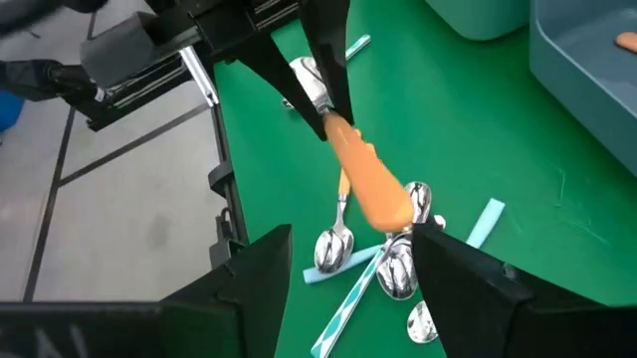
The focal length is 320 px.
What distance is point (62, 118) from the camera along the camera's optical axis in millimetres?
2509

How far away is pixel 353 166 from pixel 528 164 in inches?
10.92

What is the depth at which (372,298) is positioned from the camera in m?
0.320

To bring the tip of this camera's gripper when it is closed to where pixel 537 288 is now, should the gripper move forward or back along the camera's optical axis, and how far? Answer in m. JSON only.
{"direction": "back", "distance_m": 0.046}

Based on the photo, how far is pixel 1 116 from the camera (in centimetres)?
266.3

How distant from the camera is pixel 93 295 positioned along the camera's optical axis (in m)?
1.515

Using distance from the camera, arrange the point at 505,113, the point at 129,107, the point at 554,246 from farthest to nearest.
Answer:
the point at 129,107 → the point at 505,113 → the point at 554,246

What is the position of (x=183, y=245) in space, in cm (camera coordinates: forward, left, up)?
(147.7, 62.4, -29.5)

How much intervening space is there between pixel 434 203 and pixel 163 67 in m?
0.581

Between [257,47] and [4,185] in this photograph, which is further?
[4,185]

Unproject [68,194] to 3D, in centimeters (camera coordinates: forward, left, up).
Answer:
(199.3, 156.7, -8.4)

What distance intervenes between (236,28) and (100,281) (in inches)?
71.47

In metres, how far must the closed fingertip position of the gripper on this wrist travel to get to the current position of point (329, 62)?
0.101

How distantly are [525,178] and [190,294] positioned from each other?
35.4 centimetres

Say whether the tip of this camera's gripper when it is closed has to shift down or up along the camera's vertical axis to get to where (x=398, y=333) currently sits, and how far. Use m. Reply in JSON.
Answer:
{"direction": "down", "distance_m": 0.123}

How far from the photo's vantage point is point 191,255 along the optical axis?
56.56 inches

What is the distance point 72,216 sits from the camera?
6.117 ft

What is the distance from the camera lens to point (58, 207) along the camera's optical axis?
1.955m

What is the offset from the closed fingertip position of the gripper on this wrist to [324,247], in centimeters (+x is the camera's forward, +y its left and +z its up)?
(23.6, 0.5, -5.2)

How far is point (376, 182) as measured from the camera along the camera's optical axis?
0.130 metres

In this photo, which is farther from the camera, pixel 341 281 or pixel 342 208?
pixel 342 208

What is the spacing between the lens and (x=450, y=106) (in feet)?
1.299

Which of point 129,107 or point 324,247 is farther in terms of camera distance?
point 129,107

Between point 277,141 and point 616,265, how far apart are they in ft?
1.272

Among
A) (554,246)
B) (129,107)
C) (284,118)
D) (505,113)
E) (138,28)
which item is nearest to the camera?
(138,28)

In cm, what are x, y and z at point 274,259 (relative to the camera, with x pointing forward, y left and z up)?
(8.0, 1.1, -1.9)

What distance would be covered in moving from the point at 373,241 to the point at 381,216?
0.233 m
